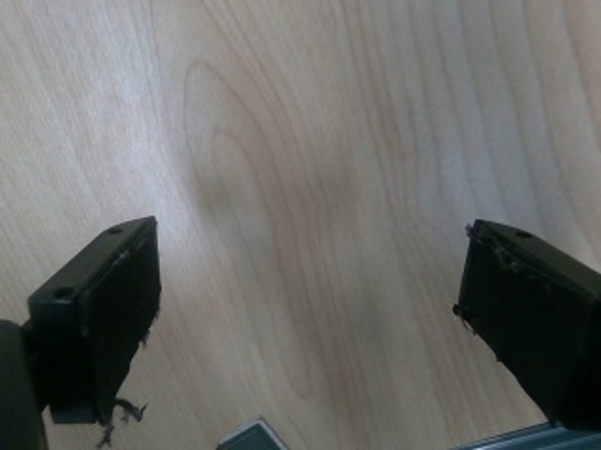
- depth to the surface at (556, 319): 7.4 cm.
- the surface at (151, 107) z distance from camera: 12.5 cm.
- estimated depth of the surface at (222, 147): 13.0 cm.
- the surface at (461, 235) depth: 14.5 cm.
- the surface at (316, 420) distance to camera: 15.9 cm.
- Distance (the surface at (151, 107), the surface at (316, 420)): 13.0 cm.
- range to the surface at (335, 49): 12.6 cm.
